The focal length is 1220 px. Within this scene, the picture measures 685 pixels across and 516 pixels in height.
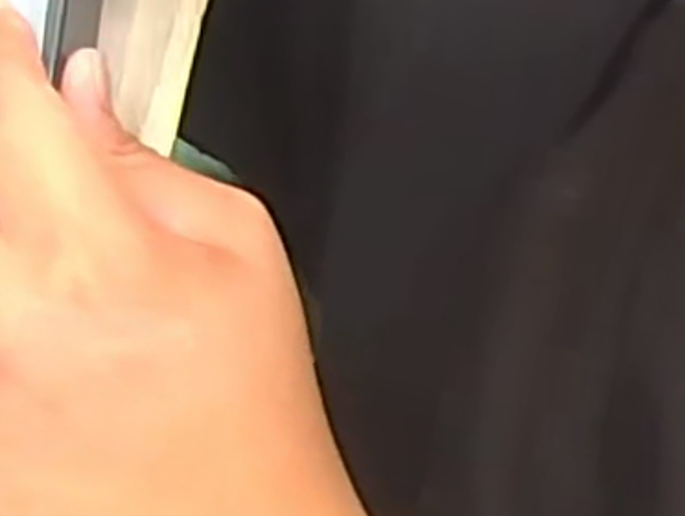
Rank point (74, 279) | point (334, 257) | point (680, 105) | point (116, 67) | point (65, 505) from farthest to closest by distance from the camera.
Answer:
point (334, 257) → point (680, 105) → point (116, 67) → point (65, 505) → point (74, 279)

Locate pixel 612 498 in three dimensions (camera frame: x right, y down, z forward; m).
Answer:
(0.067, 0.060, 0.306)

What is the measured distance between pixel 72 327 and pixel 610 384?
14.6 centimetres

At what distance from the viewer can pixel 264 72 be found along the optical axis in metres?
0.497

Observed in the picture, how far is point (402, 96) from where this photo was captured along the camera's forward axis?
49.9cm

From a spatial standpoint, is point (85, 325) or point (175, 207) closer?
point (85, 325)

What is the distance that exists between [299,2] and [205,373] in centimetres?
27.8

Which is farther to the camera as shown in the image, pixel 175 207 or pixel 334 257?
pixel 334 257

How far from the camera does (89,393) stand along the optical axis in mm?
251

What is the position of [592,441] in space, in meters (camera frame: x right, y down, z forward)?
(0.064, 0.047, 0.317)

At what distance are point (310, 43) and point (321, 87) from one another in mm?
20

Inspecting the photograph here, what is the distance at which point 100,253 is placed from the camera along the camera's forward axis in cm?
24.1

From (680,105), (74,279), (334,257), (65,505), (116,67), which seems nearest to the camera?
(74,279)

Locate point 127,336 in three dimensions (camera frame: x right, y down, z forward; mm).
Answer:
(-43, 16, 245)

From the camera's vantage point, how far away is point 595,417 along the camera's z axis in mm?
318

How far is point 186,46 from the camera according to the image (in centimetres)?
33.7

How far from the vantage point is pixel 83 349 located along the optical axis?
0.802 ft

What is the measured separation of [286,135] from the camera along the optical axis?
490 millimetres

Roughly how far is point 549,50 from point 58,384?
0.997 ft

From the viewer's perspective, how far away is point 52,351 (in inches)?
9.62

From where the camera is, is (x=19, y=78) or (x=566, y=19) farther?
(x=566, y=19)

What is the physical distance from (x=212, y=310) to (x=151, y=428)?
0.028 meters
